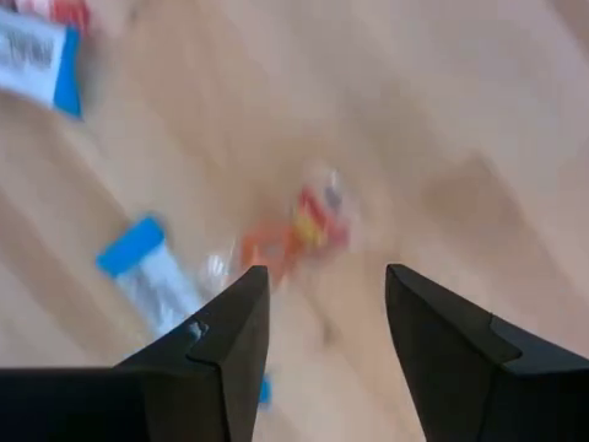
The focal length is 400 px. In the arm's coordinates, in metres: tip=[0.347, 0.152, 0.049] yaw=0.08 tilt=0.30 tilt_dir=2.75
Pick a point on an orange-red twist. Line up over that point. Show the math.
Orange-red twist: at (301, 236)
Spot straight below the gripper: (361, 235)
Gap right in the picture ≈ -0.024 m
Gap up in the picture ≈ -0.001 m
Picture right, in the arm's axes = (cos(yaw), sin(yaw)) = (cos(0.08), sin(0.08)) = (0.997, 0.080)
Picture up, in the arm's axes = (-sin(yaw), cos(yaw)) = (-0.080, 0.997)
Move = gap right × picture right + gap up × picture up = -0.024 × (0.997, 0.080) + (-0.001) × (-0.080, 0.997) = (-0.024, -0.003) m
New position = tip + move = (0.347, 0.152) + (-0.024, -0.003) = (0.323, 0.149) m
Length of the move = √((-0.024)² + (-0.003)²) = 0.024 m
Lined up before moving (within 0.02 m)? 0.024 ≥ 0.02, so no
